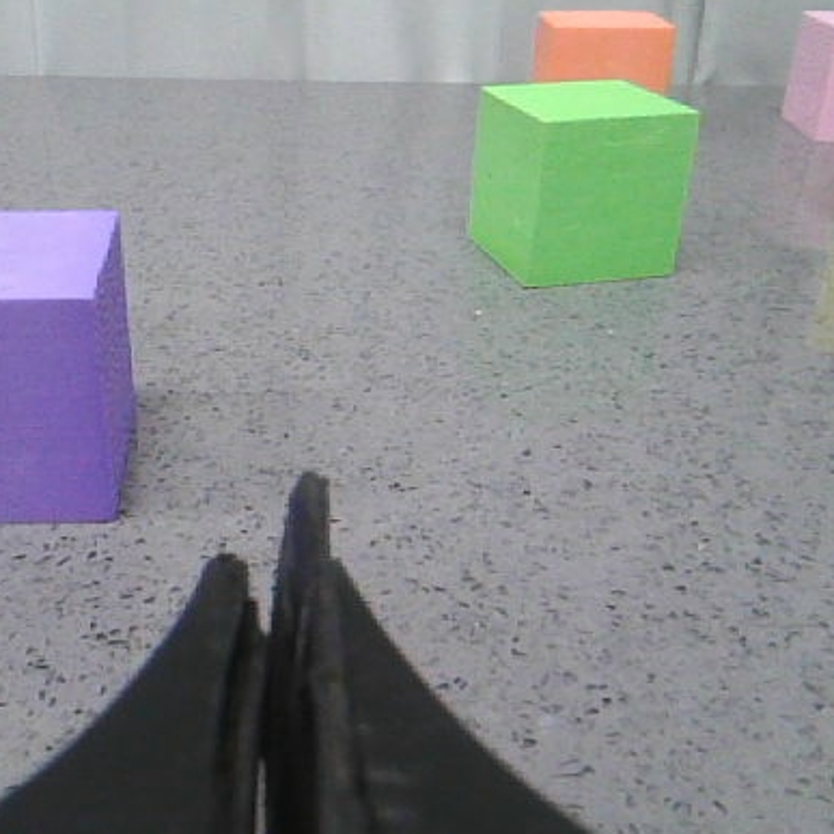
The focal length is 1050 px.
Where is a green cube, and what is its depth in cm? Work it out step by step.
Location: (582, 162)
Opposite edges: (475, 183), (688, 183)
Span in the image = 688 - 475 = 213 px
Real span: about 8.0 cm
Depth = focal length * real span / span in the image = 1050 * 8.0 / 213 = 39.4 cm
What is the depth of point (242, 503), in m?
0.266
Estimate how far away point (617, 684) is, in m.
0.209
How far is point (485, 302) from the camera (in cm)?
38.2
